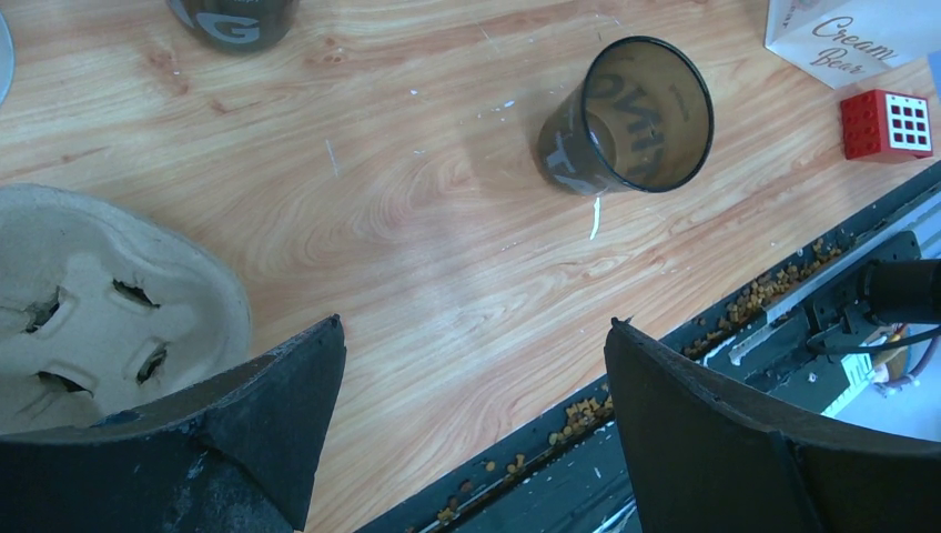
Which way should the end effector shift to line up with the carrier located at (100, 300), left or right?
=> Left
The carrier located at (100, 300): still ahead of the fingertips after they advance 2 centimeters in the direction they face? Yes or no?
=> Yes
